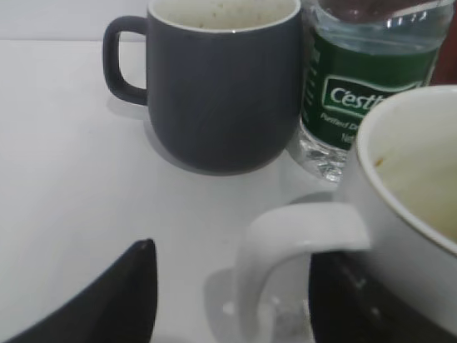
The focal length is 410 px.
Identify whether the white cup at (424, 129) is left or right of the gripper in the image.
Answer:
right
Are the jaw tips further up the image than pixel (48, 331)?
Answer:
yes
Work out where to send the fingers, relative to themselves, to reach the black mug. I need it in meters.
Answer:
left: 0.004, up: 0.034, forward: 0.094
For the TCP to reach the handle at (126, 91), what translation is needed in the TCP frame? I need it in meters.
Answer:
left: 0.065, up: 0.022, forward: 0.159
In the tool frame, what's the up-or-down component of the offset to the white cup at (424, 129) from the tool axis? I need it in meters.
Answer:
up: 0.036
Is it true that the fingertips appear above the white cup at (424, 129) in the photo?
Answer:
no
